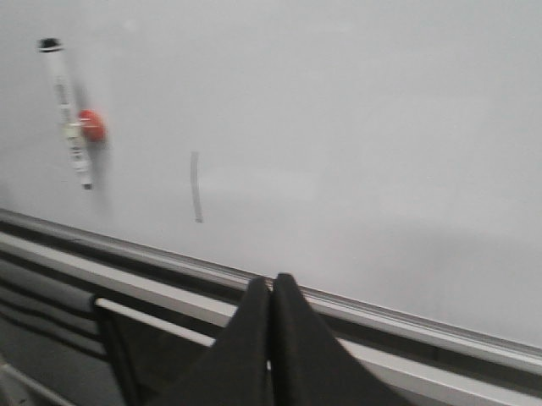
camera-to-surface at (138, 379) distance: 62.9 centimeters
the surface at (80, 375) z-depth: 67.4 centimeters
the surface at (484, 136) observed depth: 22.5 centimeters
